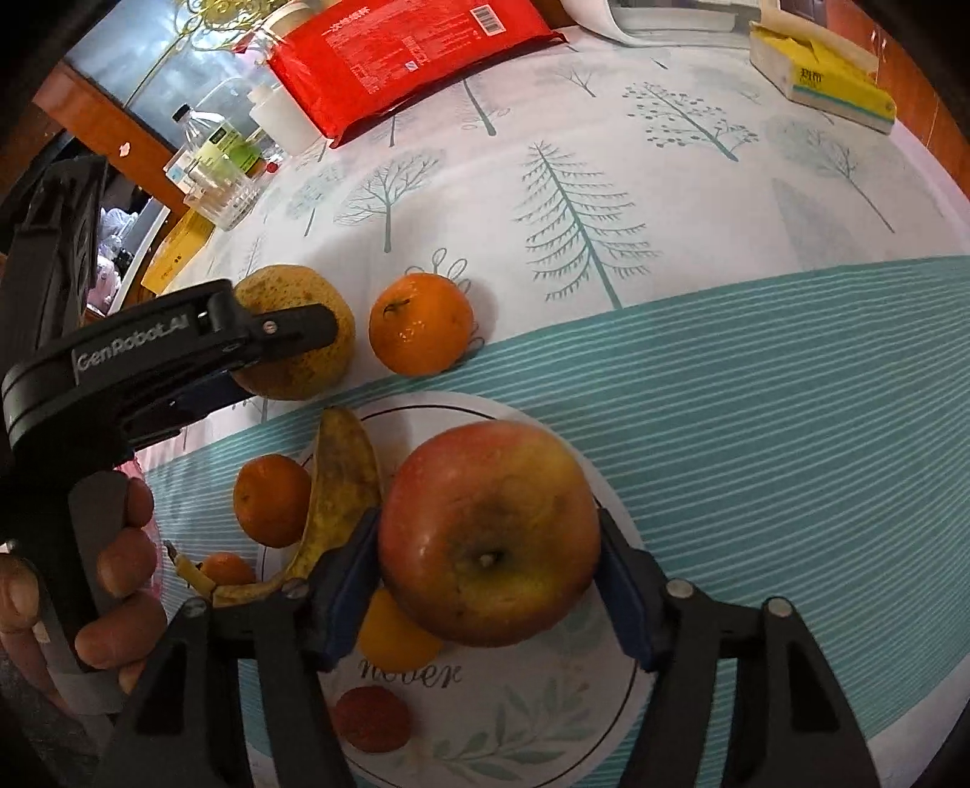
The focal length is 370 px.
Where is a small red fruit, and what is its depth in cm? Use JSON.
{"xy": [370, 717], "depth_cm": 10.4}
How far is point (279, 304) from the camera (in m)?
0.141
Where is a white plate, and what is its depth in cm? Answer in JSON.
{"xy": [545, 714], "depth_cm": 10.6}
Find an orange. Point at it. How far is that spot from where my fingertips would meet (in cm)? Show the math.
Where the fingertips would meet: at (489, 519), depth ≈ 12.9 cm
Orange: at (421, 330), depth ≈ 13.7 cm
Ahead = object depth - fingertip depth = 13.7 - 12.9 = 0.8 cm
Right of the fingertips ≈ -2.6 cm
Down from the fingertips ≈ -6.9 cm
Total distance = sqrt(ahead^2 + right^2 + down^2) = sqrt(0.8^2 + (-2.6)^2 + (-6.9)^2) = 7.4 cm
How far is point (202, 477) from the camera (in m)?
0.216
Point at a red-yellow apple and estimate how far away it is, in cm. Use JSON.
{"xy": [488, 534], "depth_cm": 8.3}
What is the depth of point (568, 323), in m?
0.150
